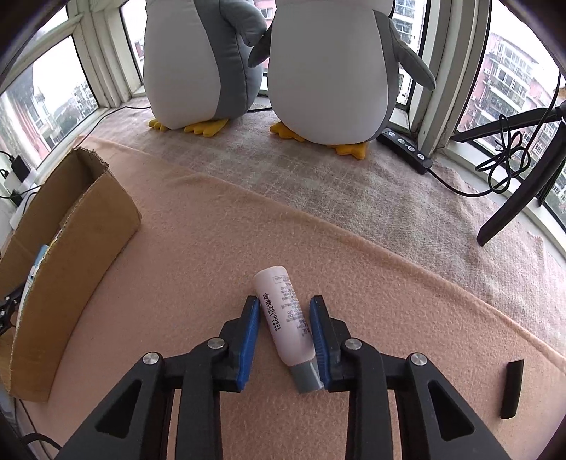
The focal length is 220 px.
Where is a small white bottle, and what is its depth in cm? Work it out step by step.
Location: (287, 325)
Edge pixels: (272, 336), (307, 323)
Apparent span = √((307 − 272)² + (336 − 323)²) = 37 px
Actual span ≈ 2.0 cm
Distance from the camera = focal length × actual span / apparent span = 220 × 2.0 / 37 = 11.9 cm
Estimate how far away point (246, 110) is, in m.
0.222
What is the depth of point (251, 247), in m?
0.149
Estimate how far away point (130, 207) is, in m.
0.144
